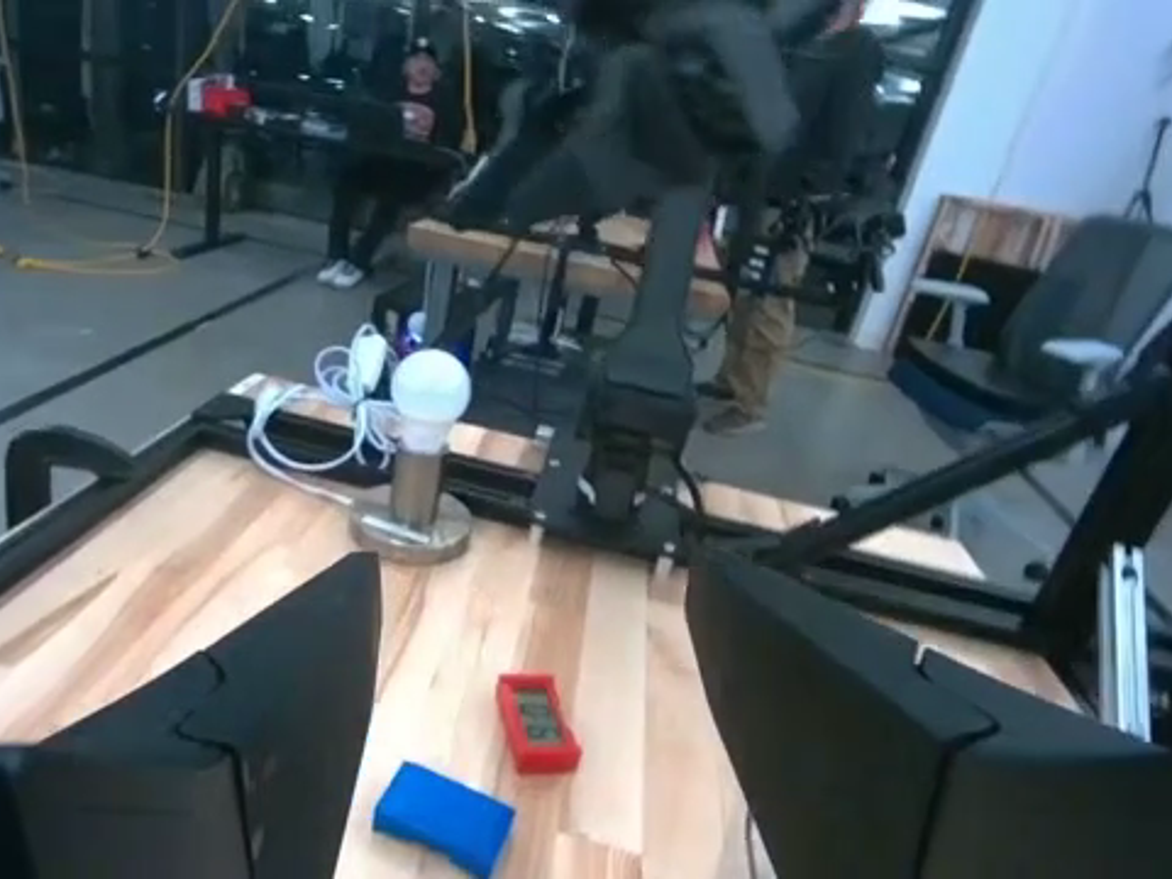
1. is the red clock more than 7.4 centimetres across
Nope.
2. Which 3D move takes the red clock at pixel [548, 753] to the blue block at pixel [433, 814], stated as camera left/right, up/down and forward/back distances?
Left: 6.0 centimetres, then down: 0.9 centimetres, then back: 5.3 centimetres.
